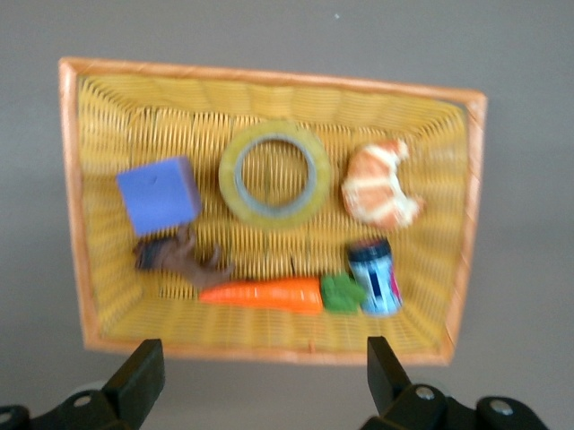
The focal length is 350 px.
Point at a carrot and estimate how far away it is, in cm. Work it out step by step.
Position in the image: (296, 295)
Endpoints: (199, 296), (320, 296)
Span in pixels = 320 - 199 = 121 px
Real span: about 14.0 cm
Depth = focal length * real span / span in pixels = 350 * 14.0 / 121 = 40.5 cm
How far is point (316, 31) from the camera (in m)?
0.373
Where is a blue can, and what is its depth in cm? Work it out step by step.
Position in the image: (369, 257)
Endpoints: (366, 240), (382, 315)
Span in pixels = sqrt((382 - 366)^2 + (315 - 240)^2) = 77 px
Real span: about 8.3 cm
Depth = focal length * real span / span in pixels = 350 * 8.3 / 77 = 37.7 cm
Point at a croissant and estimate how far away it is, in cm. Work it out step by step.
Position in the image: (375, 201)
Endpoints: (366, 145), (392, 229)
Span in pixels = sqrt((392 - 366)^2 + (229 - 145)^2) = 88 px
Real span: about 9.3 cm
Depth = focal length * real span / span in pixels = 350 * 9.3 / 88 = 37.0 cm
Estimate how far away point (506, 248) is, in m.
0.424
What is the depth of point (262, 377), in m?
0.442
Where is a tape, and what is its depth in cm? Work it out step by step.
Position in the image: (256, 214)
Endpoints: (219, 174), (330, 174)
Span in pixels = 330 - 219 = 111 px
Real span: about 11.5 cm
Depth = focal length * real span / span in pixels = 350 * 11.5 / 111 = 36.3 cm
